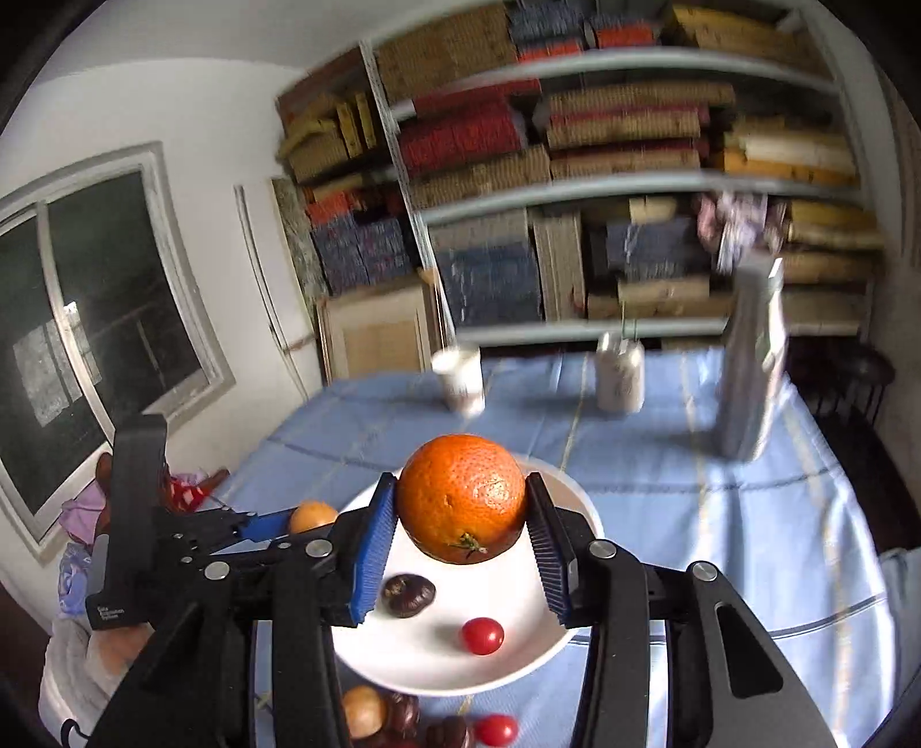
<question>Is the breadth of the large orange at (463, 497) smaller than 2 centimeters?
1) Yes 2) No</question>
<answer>2) No</answer>
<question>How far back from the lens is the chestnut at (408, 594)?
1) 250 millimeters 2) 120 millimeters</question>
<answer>1) 250 millimeters</answer>
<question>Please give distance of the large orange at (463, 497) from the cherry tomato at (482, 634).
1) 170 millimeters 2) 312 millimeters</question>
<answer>1) 170 millimeters</answer>
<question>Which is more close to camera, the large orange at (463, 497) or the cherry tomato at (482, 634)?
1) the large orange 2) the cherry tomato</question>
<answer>1) the large orange</answer>
